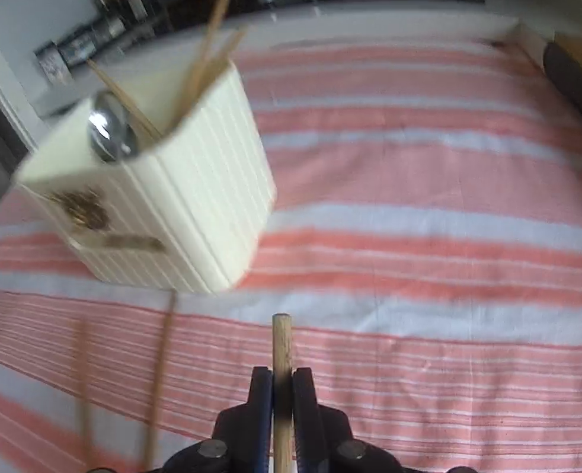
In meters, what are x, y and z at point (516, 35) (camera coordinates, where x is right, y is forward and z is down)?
(0.366, 0.446, -0.342)

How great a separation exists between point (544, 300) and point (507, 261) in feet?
0.131

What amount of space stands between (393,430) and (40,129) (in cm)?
95.0

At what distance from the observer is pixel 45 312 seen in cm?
28.9

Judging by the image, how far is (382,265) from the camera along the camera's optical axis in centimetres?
24.6

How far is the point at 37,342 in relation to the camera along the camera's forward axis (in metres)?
0.267

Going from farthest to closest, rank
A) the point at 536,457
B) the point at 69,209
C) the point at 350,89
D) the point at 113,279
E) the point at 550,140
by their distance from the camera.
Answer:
the point at 350,89 → the point at 550,140 → the point at 113,279 → the point at 69,209 → the point at 536,457

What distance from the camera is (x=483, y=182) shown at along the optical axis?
0.278 meters

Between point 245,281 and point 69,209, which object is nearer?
point 69,209

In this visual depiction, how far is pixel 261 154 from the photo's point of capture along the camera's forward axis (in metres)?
0.277

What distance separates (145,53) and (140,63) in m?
0.030

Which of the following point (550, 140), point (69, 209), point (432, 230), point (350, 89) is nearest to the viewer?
point (69, 209)

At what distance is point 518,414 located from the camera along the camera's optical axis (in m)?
0.161

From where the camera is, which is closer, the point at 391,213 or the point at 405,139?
the point at 391,213

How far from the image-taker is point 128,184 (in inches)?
7.11

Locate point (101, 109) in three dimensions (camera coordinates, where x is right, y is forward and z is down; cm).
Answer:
(-16.0, 27.0, -11.3)

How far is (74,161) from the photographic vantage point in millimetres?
264

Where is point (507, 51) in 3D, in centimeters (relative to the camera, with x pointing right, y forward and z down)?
(34.9, 46.2, -31.3)

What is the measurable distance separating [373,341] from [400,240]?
0.081 meters

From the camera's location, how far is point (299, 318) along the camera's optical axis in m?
0.235

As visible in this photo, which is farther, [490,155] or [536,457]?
[490,155]

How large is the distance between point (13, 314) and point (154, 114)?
25.8 cm

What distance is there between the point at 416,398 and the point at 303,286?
0.353 feet
